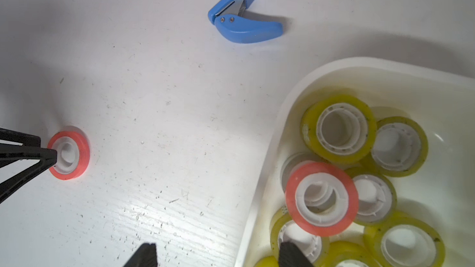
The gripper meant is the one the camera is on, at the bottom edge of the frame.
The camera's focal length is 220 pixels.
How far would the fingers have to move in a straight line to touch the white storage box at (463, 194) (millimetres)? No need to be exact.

221 mm

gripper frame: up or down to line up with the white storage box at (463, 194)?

Down

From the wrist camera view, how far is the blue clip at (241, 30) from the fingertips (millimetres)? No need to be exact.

168 mm

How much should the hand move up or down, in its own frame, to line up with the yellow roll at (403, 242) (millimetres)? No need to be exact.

Down by 75 mm

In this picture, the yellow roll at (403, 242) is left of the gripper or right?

Right

